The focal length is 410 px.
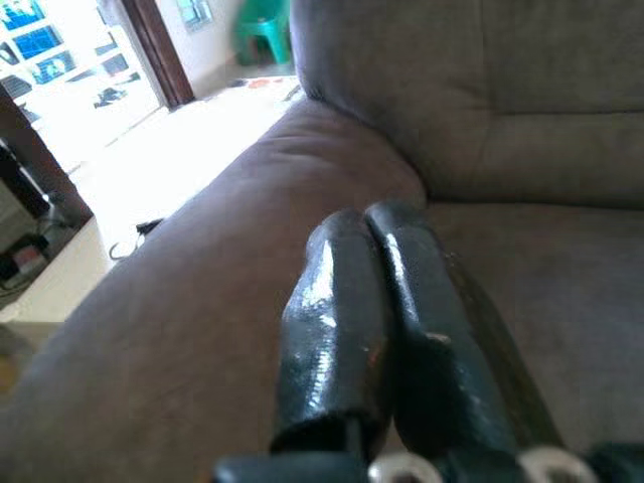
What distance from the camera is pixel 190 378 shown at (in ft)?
1.032

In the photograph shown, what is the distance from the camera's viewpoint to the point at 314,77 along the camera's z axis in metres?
0.625

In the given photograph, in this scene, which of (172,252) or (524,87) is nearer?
(172,252)

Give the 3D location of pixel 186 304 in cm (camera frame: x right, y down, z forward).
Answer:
(-11.7, 6.0, 35.6)

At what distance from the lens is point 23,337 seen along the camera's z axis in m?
0.782

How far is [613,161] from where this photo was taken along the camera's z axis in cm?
49.2

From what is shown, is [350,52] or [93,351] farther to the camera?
[350,52]

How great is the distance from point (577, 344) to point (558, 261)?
0.114m

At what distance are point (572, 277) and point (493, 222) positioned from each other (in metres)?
0.125

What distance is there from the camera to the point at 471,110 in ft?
1.746

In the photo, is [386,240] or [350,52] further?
[350,52]

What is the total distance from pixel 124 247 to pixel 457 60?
0.693m

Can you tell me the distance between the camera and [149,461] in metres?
0.283

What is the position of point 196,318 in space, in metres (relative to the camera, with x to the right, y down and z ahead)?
(-0.106, 0.071, 0.347)

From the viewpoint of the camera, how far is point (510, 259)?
1.566ft

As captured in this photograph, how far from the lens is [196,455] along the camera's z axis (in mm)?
289

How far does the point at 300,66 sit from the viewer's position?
64.6cm

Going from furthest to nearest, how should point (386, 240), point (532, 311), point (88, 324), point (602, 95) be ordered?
point (602, 95) > point (532, 311) > point (88, 324) > point (386, 240)

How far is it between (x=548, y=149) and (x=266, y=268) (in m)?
0.388

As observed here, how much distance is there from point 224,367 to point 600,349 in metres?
0.333

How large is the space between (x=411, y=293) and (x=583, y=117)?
0.547 m

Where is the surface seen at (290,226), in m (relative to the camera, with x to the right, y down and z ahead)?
(-0.033, -0.009, 0.436)

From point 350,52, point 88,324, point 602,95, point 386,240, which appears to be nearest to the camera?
point 386,240
